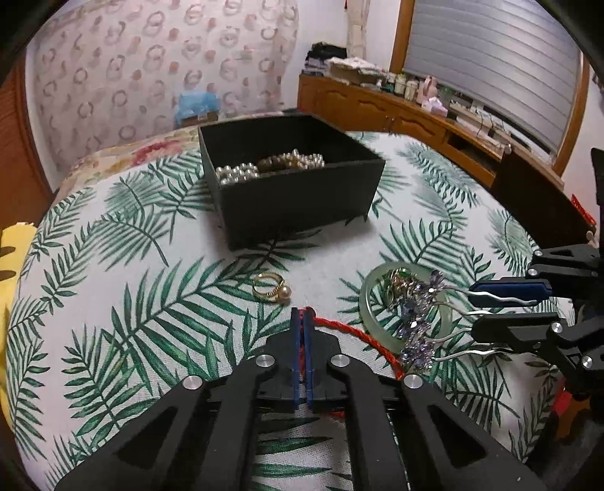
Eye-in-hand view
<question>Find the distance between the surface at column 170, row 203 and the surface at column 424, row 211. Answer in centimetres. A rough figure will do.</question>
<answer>around 26 centimetres</answer>
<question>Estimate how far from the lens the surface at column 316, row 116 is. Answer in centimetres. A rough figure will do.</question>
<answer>around 22 centimetres</answer>
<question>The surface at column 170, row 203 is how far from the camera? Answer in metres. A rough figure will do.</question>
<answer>around 0.19 metres</answer>
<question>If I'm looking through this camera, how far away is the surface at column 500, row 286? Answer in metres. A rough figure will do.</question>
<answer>around 0.10 metres</answer>
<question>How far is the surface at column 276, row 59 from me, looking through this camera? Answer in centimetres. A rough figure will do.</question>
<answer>around 148 centimetres</answer>
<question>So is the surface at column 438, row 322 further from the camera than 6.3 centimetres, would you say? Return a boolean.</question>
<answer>true</answer>
